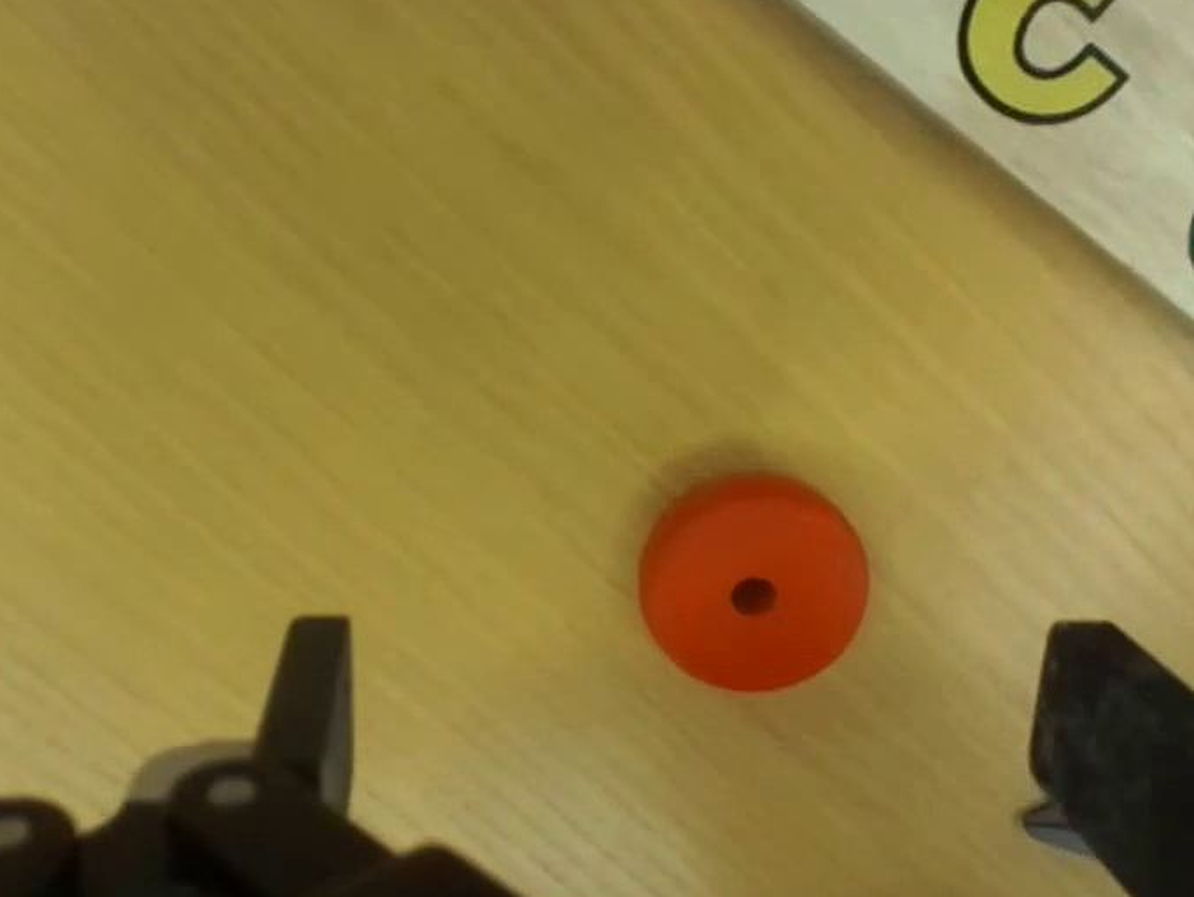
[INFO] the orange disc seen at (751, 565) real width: 3.7 centimetres.
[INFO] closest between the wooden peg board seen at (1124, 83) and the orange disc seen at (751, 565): The wooden peg board.
